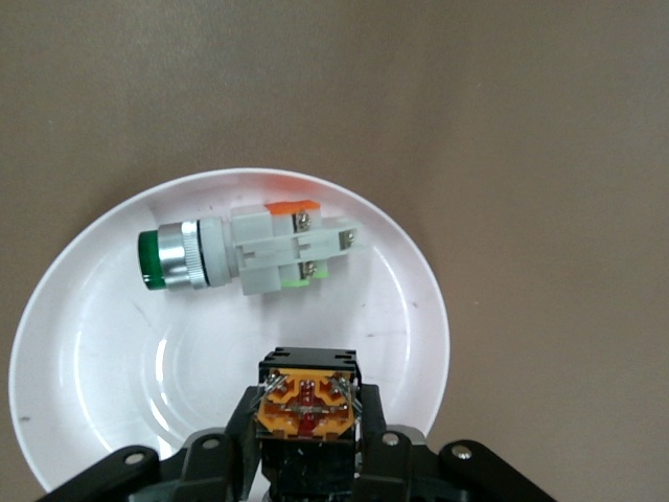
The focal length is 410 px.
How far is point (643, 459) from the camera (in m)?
0.280
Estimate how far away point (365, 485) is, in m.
0.090
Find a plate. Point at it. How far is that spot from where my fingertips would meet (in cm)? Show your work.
Where the fingertips would meet: pixel (312, 408), depth ~ 16.4 cm
Plate: pixel (119, 365), depth ~ 17.7 cm
Forward = object depth - fingertip depth = 17.7 - 16.4 = 1.3 cm
Right of the fingertips ~ -8.6 cm
Down from the fingertips ~ -1.4 cm
Distance = sqrt(forward**2 + right**2 + down**2) = sqrt(1.3**2 + (-8.6)**2 + (-1.4)**2) = 8.8 cm
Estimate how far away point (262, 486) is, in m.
0.166
